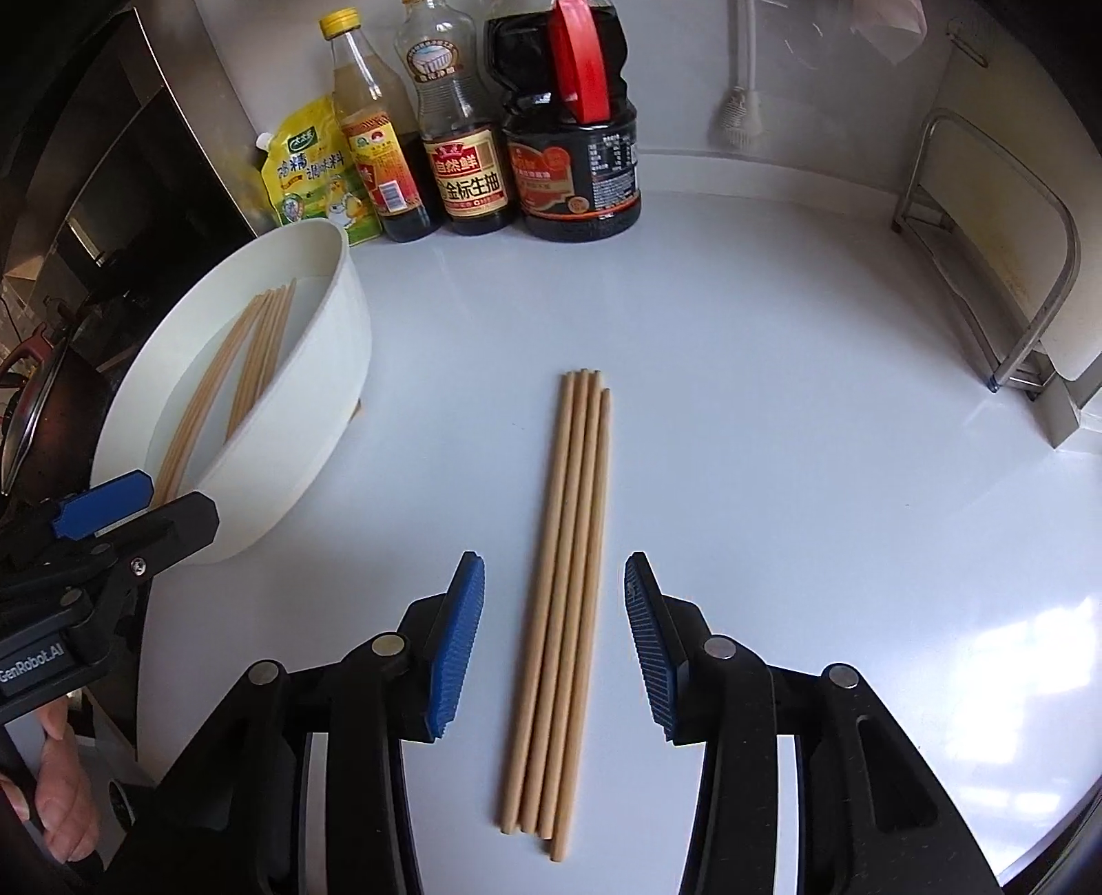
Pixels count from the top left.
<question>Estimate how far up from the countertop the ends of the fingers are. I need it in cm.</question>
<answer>The fingertips are 6.0 cm off the countertop.</answer>
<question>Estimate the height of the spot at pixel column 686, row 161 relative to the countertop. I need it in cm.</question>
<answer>Measured up from the countertop, the spot at pixel column 686, row 161 is at 3.4 cm.</answer>
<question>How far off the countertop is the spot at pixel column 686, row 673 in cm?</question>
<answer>Relative to the countertop, the height of the spot at pixel column 686, row 673 is 10.5 cm.</answer>
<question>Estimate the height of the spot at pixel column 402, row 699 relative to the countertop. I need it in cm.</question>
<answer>The spot at pixel column 402, row 699 is 11.5 cm above the countertop.</answer>
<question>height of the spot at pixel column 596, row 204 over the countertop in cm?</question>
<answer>Relative to the countertop, the height of the spot at pixel column 596, row 204 is 3.5 cm.</answer>
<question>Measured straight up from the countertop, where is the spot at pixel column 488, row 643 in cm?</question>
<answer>Relative to the countertop, the height of the spot at pixel column 488, row 643 is 0.0 cm.</answer>
